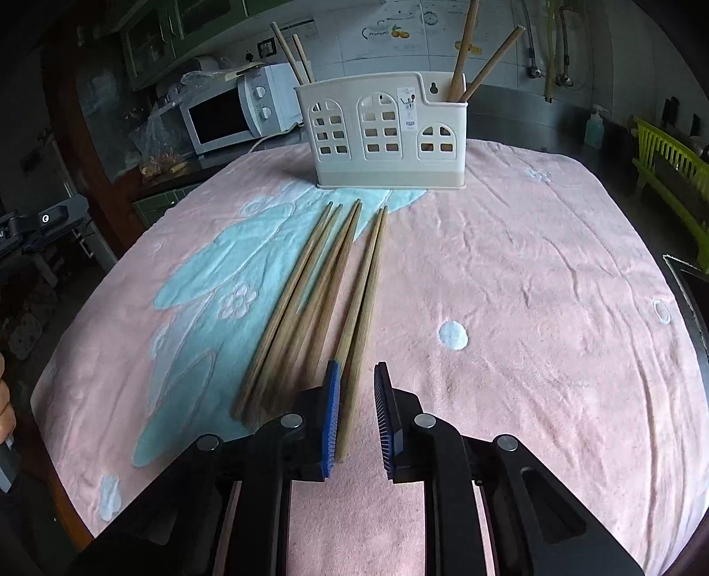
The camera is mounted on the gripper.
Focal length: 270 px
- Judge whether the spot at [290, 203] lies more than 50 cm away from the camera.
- No.
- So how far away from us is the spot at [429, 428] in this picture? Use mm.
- 74 mm.
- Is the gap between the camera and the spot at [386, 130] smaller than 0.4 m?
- Yes.
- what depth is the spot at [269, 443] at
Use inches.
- 2.6 in.
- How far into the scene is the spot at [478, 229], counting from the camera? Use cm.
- 23.4 cm.
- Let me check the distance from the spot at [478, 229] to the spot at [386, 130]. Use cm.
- 14.9 cm.
